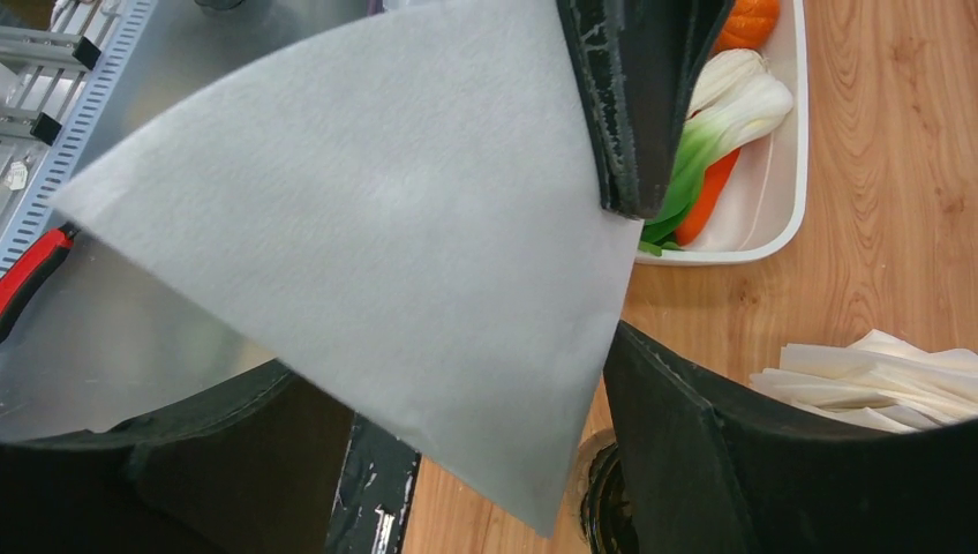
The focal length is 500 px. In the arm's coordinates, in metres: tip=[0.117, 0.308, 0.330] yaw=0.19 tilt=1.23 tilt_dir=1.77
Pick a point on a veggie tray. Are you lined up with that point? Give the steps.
Veggie tray: at (728, 219)
Spot straight below the gripper: (464, 334)
Error right in the picture ≈ 0.235 m
Error up in the picture ≈ 0.181 m
Picture right, in the arm's axes = (cos(yaw), sin(yaw)) = (cos(0.19), sin(0.19)) = (0.982, 0.189)
Picture up, in the arm's axes = (-sin(yaw), cos(yaw)) = (-0.189, 0.982)
Move = error right × picture right + error up × picture up = 0.235 × (0.982, 0.189) + 0.181 × (-0.189, 0.982) = (0.197, 0.222) m
New position = tip + move = (0.117, 0.308) + (0.197, 0.222) = (0.314, 0.530) m
Length of the move = √(0.197² + 0.222²) = 0.297 m
Lined up (within 0.02 m)? 0.297 ≥ 0.02, so no
